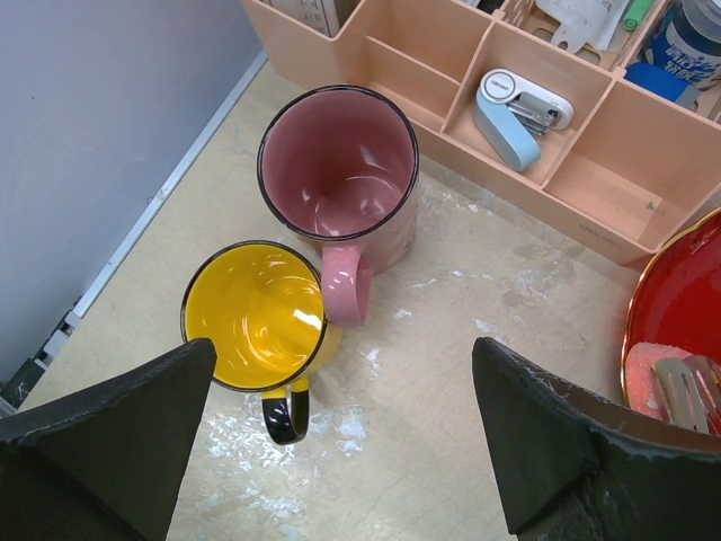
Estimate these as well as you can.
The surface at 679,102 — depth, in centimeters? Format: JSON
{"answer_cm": 31.4}

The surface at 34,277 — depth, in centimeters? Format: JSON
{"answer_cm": 34.7}

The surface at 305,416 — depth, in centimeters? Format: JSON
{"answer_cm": 28.2}

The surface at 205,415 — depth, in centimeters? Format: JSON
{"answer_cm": 33.0}

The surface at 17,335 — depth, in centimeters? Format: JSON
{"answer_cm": 35.6}

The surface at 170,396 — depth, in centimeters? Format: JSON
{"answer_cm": 11.4}

